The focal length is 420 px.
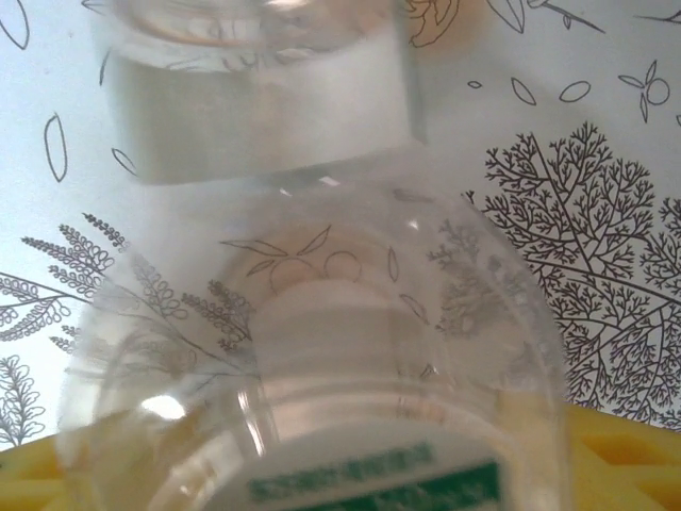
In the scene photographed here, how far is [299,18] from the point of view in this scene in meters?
0.084

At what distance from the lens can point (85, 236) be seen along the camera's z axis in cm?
8.7

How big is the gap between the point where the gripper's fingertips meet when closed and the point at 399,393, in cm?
1.3

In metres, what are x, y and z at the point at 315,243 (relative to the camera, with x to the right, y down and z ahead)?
(-0.006, -0.003, 0.093)

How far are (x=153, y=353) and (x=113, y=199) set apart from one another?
0.115ft

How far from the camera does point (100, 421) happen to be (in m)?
0.091

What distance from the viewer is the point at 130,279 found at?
0.090m

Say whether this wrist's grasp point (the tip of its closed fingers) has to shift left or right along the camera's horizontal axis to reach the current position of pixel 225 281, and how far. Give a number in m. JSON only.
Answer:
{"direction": "left", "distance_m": 0.027}

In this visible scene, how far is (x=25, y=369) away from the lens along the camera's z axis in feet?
0.298

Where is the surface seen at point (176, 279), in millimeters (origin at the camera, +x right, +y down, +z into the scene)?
(-37, 5, 91)

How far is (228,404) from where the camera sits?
0.095 metres

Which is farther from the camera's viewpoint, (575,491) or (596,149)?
(596,149)

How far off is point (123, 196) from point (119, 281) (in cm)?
1.8

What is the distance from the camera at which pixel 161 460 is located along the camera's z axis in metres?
0.074

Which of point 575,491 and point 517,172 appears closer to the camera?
point 575,491

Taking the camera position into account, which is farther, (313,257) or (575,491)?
(313,257)

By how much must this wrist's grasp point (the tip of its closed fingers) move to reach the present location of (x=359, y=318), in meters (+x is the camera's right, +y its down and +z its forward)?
(0.002, -0.021, 0.003)

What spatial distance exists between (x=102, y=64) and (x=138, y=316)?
0.052 metres

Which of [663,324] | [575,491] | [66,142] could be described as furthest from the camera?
[663,324]

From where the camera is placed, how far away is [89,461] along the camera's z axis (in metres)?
0.072

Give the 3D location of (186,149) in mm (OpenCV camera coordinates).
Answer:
(-33, -22, 86)

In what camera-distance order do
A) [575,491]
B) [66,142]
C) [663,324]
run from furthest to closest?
[663,324]
[66,142]
[575,491]

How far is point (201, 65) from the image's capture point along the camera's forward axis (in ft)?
0.274

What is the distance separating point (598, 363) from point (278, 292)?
8.3 cm

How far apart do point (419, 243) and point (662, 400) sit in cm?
8.1

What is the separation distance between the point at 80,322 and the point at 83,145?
0.124 ft
